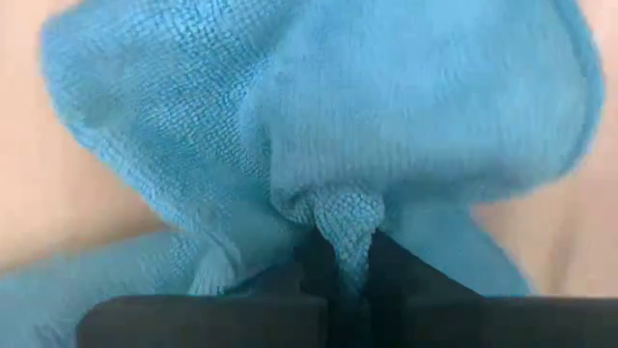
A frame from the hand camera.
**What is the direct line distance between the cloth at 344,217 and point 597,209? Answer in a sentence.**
From the cloth at 344,217 to point 597,209 it is 0.114m.

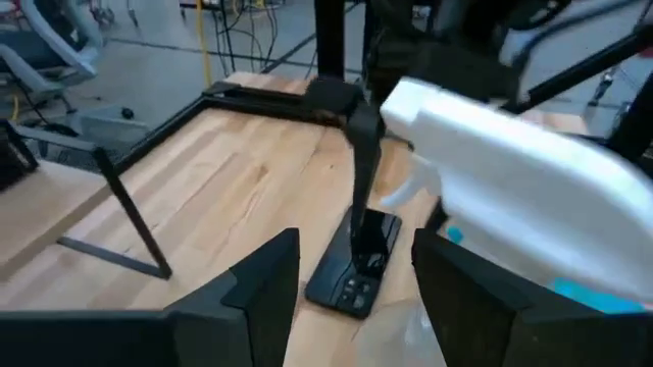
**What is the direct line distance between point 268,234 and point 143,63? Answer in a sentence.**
From point 268,234 to point 143,63 it is 3.195m.

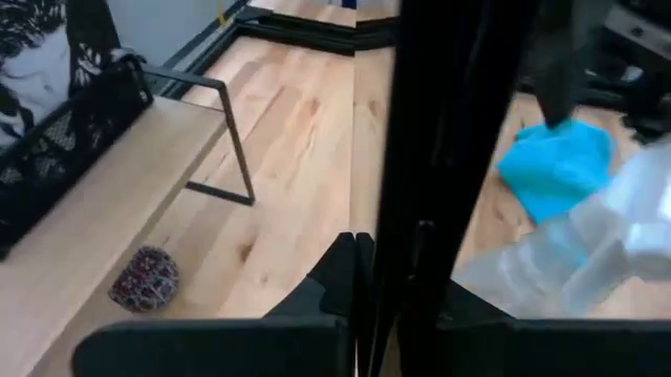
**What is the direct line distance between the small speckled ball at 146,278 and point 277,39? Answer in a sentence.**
From the small speckled ball at 146,278 to point 277,39 it is 0.536m.

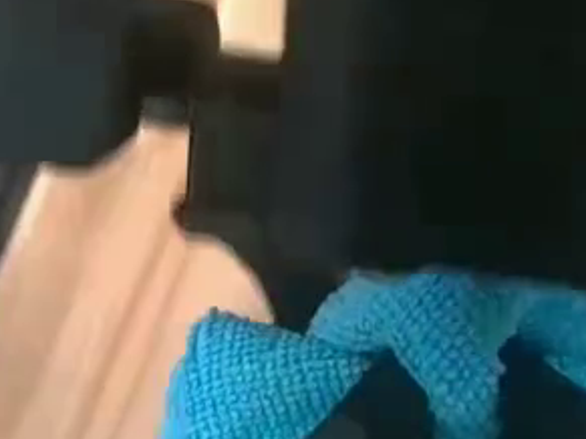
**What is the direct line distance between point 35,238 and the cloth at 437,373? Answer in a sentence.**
From point 35,238 to the cloth at 437,373 it is 0.236m.

